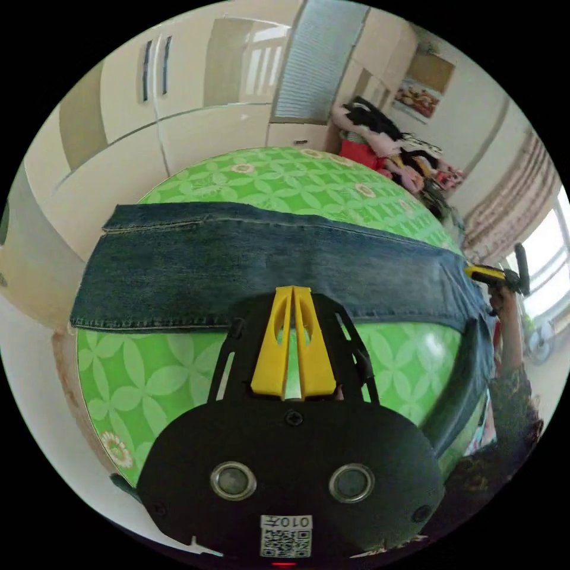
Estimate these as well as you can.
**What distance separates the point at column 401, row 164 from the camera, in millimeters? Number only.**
1031

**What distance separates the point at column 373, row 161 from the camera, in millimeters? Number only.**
870

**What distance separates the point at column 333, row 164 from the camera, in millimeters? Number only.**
508

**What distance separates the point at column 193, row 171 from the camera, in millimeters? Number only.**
355

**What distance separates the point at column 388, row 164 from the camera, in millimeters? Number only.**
1075

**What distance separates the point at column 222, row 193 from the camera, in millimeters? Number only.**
328

